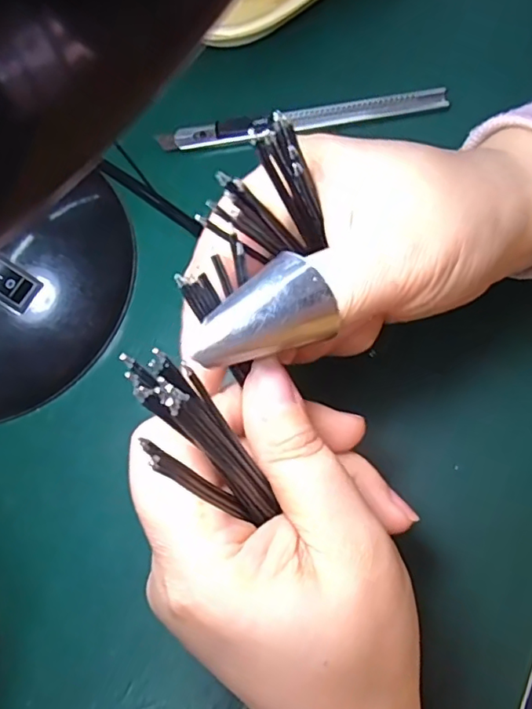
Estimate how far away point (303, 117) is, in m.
0.260
